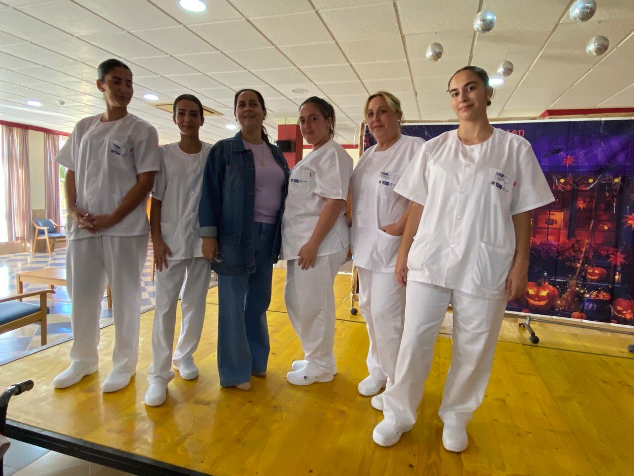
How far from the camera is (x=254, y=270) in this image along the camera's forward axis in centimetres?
195

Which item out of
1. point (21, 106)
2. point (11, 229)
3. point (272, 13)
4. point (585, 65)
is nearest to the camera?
point (272, 13)

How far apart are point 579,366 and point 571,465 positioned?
3.84 feet

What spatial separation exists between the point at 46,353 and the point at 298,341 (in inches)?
62.6

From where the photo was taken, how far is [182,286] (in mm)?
2141

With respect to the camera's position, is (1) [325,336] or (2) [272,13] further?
(2) [272,13]

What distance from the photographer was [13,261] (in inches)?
320

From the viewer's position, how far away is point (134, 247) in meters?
2.02

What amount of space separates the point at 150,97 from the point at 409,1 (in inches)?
203

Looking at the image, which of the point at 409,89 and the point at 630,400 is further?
the point at 409,89

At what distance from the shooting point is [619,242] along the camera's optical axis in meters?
2.88

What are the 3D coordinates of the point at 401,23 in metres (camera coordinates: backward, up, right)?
(-3.71, 2.07, 0.82)

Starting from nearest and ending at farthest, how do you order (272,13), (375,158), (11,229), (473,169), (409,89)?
(473,169)
(375,158)
(272,13)
(409,89)
(11,229)

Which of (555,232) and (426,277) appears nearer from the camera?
(426,277)

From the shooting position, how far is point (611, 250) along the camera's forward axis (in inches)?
114

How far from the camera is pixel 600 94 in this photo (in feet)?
18.5

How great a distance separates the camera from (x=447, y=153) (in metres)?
1.54

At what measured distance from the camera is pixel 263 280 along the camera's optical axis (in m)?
2.08

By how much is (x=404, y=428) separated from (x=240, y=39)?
163 inches

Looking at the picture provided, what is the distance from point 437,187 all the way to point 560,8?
298 cm

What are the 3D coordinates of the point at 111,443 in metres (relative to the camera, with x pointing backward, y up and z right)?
(-1.59, -0.85, -0.85)

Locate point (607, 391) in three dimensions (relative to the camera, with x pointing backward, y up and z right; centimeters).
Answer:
(-215, -86, 162)

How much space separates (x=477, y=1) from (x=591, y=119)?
137cm
